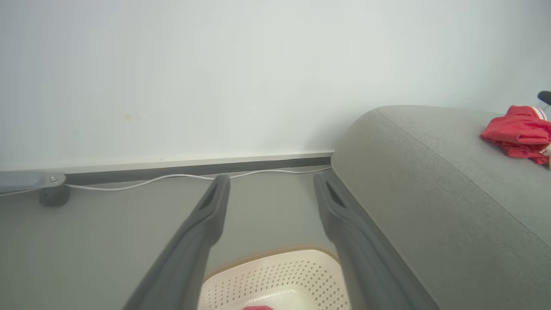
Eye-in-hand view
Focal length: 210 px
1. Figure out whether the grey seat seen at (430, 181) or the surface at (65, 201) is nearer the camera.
grey seat seen at (430, 181)
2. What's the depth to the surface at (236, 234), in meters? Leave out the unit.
0.574
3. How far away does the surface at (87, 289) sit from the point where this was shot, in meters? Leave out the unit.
0.401
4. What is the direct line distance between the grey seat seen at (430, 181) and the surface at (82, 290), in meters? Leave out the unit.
0.743
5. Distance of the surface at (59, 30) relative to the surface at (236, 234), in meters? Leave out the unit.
0.566
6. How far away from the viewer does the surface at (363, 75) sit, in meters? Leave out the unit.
0.659
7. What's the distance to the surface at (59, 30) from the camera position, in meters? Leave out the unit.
0.353
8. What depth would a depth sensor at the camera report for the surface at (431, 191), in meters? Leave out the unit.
0.422
